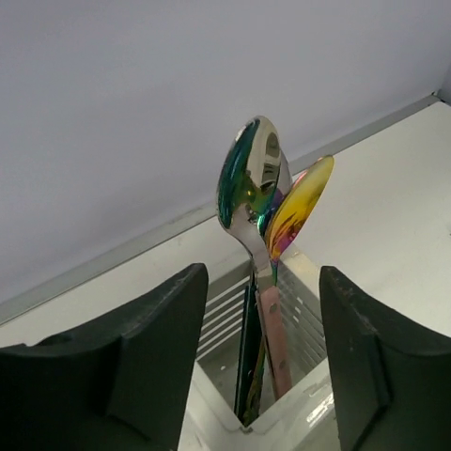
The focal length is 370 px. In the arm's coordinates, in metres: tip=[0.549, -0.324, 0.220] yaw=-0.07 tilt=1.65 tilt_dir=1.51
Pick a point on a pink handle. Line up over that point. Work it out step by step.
Pink handle: pixel (268, 301)
Spot straight below the gripper: (255, 385)
Offset right in the image ≈ 0.005 m
Offset up in the image ≈ 0.027 m
Image right, in the arm's axes = (cos(yaw), sin(yaw)) = (cos(-0.07), sin(-0.07)) = (0.998, -0.070)
Image up, in the arm's axes = (-sin(yaw), cos(yaw)) = (0.070, 0.998)
Move = offset right · image right + offset up · image up = 0.005 · (0.998, -0.070) + 0.027 · (0.070, 0.998) = (0.007, 0.027) m
Goal = tip + move = (0.549, -0.324) + (0.007, 0.027) = (0.556, -0.297) m
Length of the move = √(0.007² + 0.027²) = 0.028 m
Lined up already (within 0.02 m)? 0.028 ≥ 0.02, so no
